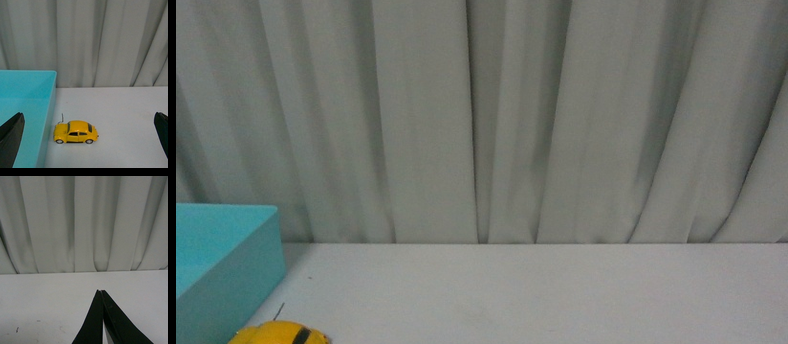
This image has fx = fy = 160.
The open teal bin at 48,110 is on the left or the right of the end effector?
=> Left.
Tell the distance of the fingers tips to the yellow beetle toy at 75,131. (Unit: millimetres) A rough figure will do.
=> Roughly 279 mm.
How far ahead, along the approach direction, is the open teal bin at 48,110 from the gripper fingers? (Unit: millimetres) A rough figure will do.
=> Roughly 178 mm.
